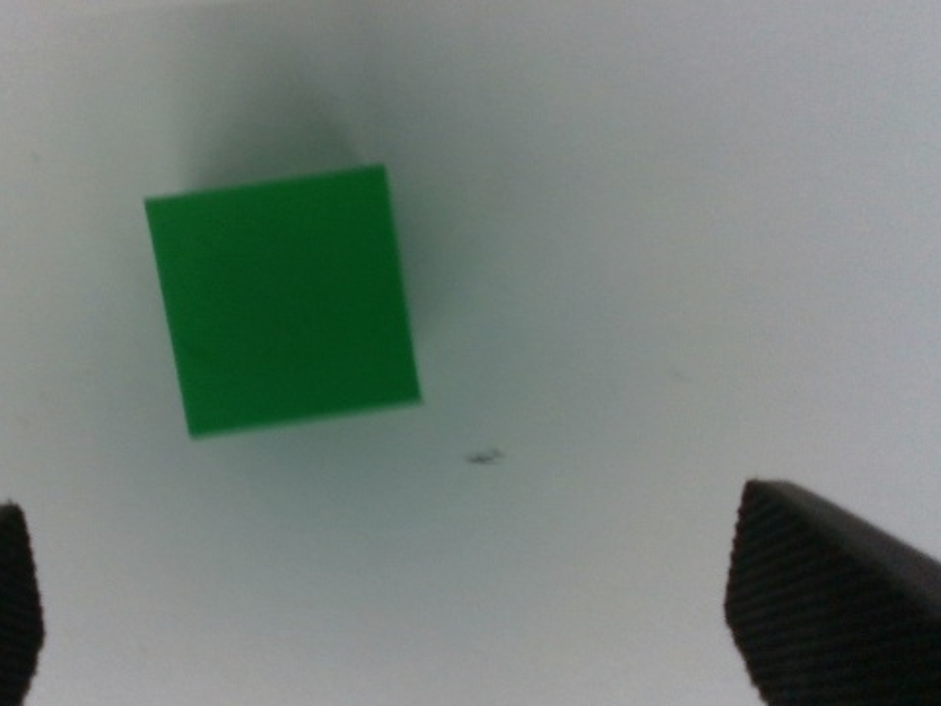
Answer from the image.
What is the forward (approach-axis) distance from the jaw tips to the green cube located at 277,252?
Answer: 2.8 in.
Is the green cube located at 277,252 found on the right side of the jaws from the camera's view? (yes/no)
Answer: No.
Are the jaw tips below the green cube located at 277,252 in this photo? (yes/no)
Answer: Yes.
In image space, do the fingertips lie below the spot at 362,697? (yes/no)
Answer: No.
